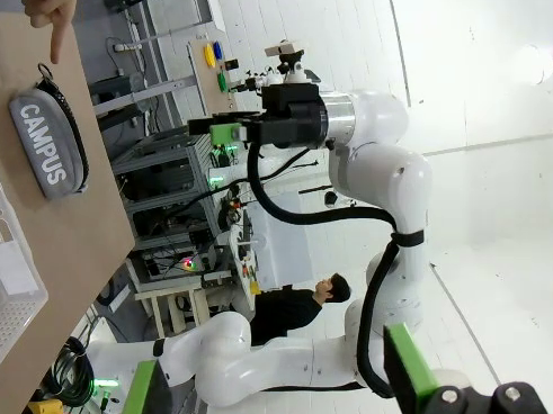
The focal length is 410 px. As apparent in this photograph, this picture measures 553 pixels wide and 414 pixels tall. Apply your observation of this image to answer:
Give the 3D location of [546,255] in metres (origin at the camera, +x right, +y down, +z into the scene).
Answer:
(2.302, 0.371, 2.927)

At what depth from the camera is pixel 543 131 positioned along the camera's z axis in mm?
3087

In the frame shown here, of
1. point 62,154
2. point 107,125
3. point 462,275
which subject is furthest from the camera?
point 462,275

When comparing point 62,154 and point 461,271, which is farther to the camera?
point 461,271

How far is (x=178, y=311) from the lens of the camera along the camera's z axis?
2.760 m

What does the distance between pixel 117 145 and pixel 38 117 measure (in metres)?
2.115

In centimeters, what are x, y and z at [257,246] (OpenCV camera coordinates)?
(-11.9, 24.9, 253.8)

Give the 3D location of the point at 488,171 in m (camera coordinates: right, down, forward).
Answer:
(1.870, -0.336, 3.278)

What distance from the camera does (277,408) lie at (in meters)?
2.341

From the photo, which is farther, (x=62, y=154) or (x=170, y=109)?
(x=170, y=109)

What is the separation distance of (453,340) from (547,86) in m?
2.372

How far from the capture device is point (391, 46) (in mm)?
3061

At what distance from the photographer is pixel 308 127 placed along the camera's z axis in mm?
587

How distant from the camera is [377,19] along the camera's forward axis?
9.842 feet

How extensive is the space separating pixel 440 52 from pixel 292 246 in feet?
6.634

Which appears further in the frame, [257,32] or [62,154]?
[257,32]

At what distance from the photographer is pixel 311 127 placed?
58.8 centimetres

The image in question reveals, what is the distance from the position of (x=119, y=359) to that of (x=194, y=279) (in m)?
1.729

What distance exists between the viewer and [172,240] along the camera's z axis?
8.367ft

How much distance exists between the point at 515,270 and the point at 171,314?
2.694 metres

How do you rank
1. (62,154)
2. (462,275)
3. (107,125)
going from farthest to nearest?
(462,275) > (107,125) > (62,154)

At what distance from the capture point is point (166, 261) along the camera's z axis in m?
2.695

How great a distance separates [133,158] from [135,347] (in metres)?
1.709
